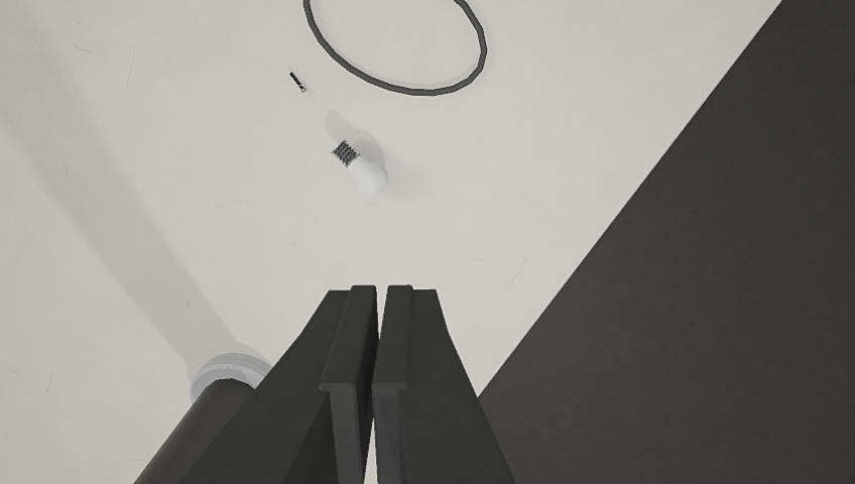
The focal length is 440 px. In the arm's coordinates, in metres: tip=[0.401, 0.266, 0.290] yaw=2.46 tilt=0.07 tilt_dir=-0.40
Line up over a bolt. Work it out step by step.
Bolt: pixel (297, 82)
Spot straight below the gripper: (430, 146)
Offset right in the picture ≈ -0.099 m
Offset up in the picture ≈ 0.047 m
Picture right, in the arm's axes = (cos(yaw), sin(yaw)) = (cos(2.46), sin(2.46)) = (-0.777, 0.630)
Picture up, in the arm's axes = (-sin(yaw), cos(yaw)) = (-0.630, -0.777)
Move = offset right · picture right + offset up · picture up = -0.099 · (-0.777, 0.630) + 0.047 · (-0.630, -0.777) = (0.047, -0.099) m
Target = tip + move = (0.401, 0.266) + (0.047, -0.099) = (0.448, 0.167) m
Length of the move = √(0.047² + (-0.099)²) = 0.110 m
Lined up before the move (within 0.02 m)? 0.110 ≥ 0.02, so no
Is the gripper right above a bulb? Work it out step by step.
Bulb: pixel (362, 170)
Spot straight below the gripper: (430, 146)
Offset right in the picture ≈ -0.050 m
Offset up in the picture ≈ -0.015 m
Picture right, in the arm's axes = (cos(yaw), sin(yaw)) = (cos(2.46), sin(2.46)) = (-0.777, 0.630)
Picture up, in the arm's axes = (-sin(yaw), cos(yaw)) = (-0.630, -0.777)
Move = offset right · picture right + offset up · picture up = -0.050 · (-0.777, 0.630) + (-0.015) · (-0.630, -0.777) = (0.048, -0.020) m
Target = tip + move = (0.401, 0.266) + (0.048, -0.020) = (0.449, 0.246) m
Length of the move = √(0.048² + (-0.020)²) = 0.052 m
Lined up (within 0.02 m)? 0.052 ≥ 0.02, so no
